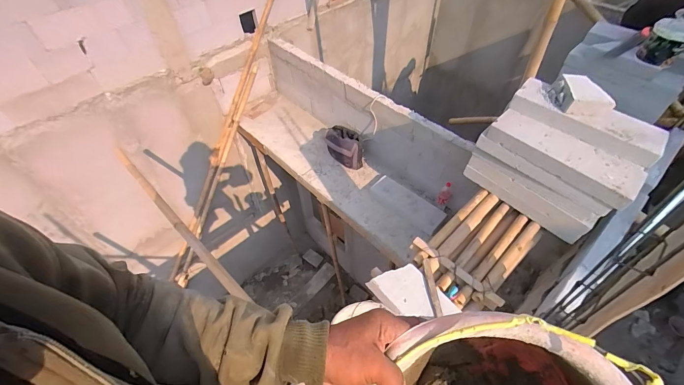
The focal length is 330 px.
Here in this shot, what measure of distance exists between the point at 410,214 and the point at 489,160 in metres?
0.996

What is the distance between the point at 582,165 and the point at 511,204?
15.13 inches

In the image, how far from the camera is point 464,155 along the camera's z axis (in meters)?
2.166

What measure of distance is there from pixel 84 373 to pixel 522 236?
5.660 feet

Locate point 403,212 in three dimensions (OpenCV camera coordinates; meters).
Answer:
(0.478, 0.156, 2.570)

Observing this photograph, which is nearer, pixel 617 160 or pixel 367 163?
pixel 617 160

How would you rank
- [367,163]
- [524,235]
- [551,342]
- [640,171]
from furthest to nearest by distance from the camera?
[367,163] > [524,235] > [640,171] > [551,342]

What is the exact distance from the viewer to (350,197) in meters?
2.723

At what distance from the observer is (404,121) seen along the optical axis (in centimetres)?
241.2

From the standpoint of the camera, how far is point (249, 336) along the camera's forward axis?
1.078ft

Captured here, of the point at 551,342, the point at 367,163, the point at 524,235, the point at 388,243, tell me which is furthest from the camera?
the point at 367,163

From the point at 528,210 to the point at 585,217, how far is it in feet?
0.792

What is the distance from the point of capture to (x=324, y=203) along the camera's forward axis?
277.9cm

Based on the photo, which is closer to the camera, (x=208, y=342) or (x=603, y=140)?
(x=208, y=342)

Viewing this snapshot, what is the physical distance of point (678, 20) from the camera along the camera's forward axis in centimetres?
188.3

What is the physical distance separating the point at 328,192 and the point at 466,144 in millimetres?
1099

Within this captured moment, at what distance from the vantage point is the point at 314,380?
32.5 cm

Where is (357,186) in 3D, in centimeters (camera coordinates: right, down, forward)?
(13.4, -5.2, 276.1)

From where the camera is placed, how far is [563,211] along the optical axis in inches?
58.18

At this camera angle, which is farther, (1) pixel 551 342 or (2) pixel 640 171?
(2) pixel 640 171

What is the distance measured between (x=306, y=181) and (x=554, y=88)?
1909 mm

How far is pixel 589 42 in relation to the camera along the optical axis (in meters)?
2.175

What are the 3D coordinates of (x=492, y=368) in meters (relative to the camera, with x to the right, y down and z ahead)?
(0.224, 0.260, 0.488)
